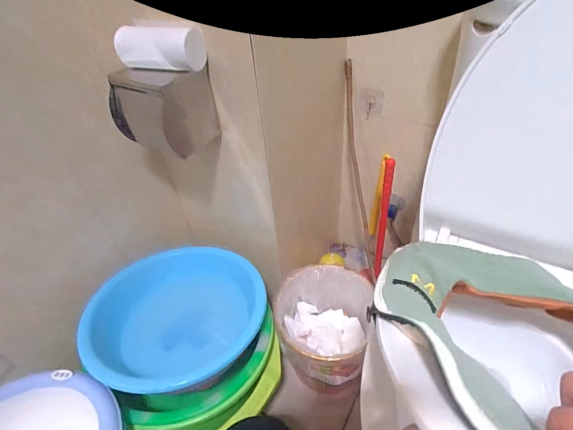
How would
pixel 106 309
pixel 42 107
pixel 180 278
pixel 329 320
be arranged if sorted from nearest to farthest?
pixel 42 107 < pixel 106 309 < pixel 180 278 < pixel 329 320

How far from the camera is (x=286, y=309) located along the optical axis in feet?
2.513

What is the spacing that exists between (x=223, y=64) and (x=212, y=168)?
0.250 metres

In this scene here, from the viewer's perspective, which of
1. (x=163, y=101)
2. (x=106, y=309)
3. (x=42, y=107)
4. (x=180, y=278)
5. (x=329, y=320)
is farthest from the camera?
(x=329, y=320)

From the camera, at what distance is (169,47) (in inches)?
19.31

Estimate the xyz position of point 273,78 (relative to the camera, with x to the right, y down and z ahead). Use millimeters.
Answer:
(-22, -223, 560)

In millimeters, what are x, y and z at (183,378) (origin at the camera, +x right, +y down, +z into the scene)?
(-191, 304, 638)

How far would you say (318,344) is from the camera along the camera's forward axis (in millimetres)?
764

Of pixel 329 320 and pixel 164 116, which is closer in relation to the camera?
pixel 164 116

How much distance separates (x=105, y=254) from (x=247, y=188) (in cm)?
37.1

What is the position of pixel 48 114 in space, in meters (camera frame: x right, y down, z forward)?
(-0.406, -0.172, 0.584)

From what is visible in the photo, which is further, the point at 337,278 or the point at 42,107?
the point at 337,278

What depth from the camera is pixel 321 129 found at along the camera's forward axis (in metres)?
0.806

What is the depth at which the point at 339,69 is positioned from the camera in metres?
0.787

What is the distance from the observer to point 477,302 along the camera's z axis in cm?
58.0

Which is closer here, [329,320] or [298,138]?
[298,138]

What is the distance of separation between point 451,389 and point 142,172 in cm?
73.2

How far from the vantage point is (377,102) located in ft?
2.620

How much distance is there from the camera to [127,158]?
28.79 inches

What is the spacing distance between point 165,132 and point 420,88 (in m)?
0.536

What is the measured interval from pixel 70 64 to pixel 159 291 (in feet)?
1.478

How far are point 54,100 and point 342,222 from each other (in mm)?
792

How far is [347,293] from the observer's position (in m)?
0.790
